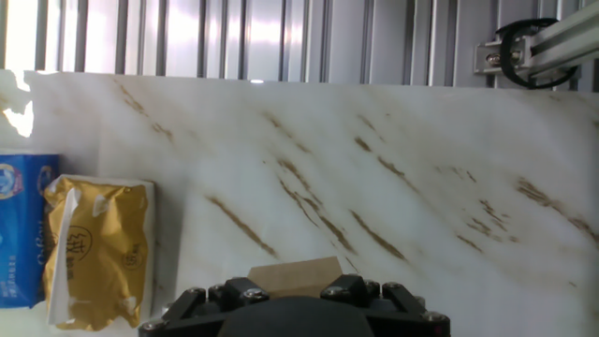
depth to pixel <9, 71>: 409 mm
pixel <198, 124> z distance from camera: 407 mm
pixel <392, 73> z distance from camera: 408 mm
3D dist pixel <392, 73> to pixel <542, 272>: 238 mm
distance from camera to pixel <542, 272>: 406 mm
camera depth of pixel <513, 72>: 380 mm
